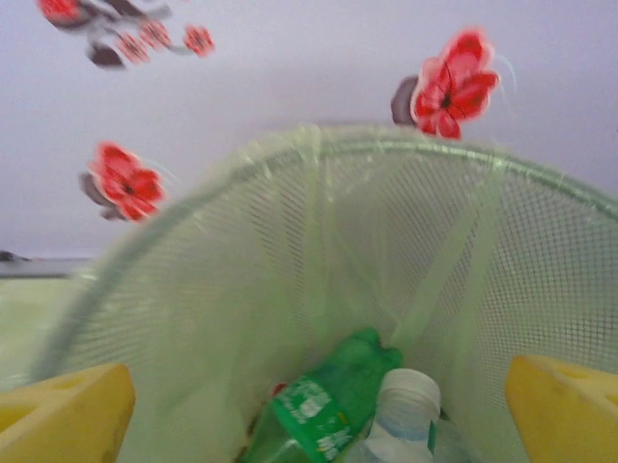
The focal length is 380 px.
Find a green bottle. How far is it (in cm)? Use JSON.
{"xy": [307, 424], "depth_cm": 24.1}
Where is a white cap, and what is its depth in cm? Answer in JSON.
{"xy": [407, 380], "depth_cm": 26.0}
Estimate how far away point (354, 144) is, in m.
0.189
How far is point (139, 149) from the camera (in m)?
0.365
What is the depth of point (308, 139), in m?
0.186
